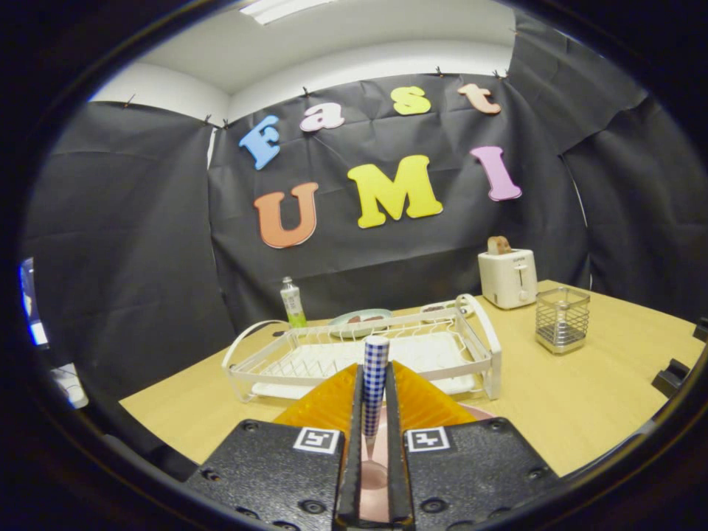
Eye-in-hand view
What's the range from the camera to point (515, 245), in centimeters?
81.8 centimeters
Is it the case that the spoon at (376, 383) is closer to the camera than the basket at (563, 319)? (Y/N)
Y
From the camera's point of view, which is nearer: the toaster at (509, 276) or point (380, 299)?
the toaster at (509, 276)
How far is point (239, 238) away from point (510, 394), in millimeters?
1166 millimeters
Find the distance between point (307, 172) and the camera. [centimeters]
99.7 centimeters
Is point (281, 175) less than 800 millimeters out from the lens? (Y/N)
N
